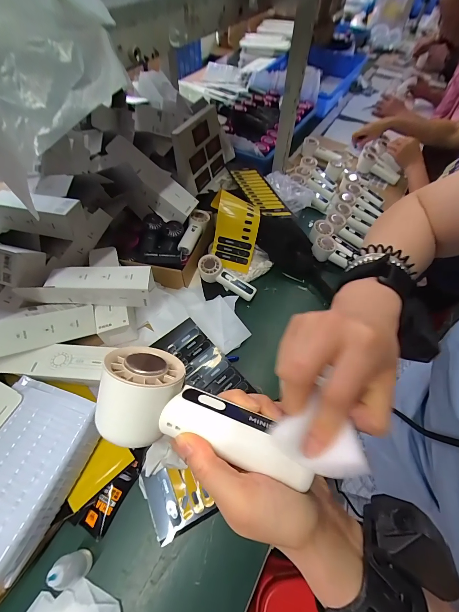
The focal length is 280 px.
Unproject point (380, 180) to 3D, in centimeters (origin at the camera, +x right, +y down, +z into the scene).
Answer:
(54.9, -45.7, 101.5)

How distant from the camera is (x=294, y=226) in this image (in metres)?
0.743

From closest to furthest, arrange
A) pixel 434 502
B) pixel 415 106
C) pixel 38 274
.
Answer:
pixel 434 502 → pixel 38 274 → pixel 415 106

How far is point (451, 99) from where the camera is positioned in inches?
48.48

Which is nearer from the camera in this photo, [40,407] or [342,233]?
[40,407]

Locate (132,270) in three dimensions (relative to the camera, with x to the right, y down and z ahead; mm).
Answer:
(-194, -72, 556)

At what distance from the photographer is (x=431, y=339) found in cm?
23.6

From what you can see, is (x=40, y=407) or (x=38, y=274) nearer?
(x=40, y=407)

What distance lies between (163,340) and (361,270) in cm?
44.5

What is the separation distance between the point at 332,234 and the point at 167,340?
0.546 meters

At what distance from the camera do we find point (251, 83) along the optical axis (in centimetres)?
128.0

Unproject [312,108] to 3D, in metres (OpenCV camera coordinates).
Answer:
(0.359, -0.858, 1.212)

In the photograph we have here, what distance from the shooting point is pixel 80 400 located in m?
0.454

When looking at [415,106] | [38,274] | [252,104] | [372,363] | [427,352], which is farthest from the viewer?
[415,106]

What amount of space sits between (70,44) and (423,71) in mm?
2486

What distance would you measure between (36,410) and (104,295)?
221 millimetres

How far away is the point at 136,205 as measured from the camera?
28.79 inches

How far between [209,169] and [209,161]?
0.073 ft

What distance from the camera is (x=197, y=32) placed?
459 millimetres

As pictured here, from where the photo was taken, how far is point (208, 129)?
2.657 ft

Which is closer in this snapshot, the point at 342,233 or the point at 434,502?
the point at 434,502

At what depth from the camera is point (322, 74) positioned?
5.271 ft

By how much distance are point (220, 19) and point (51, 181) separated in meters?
0.457
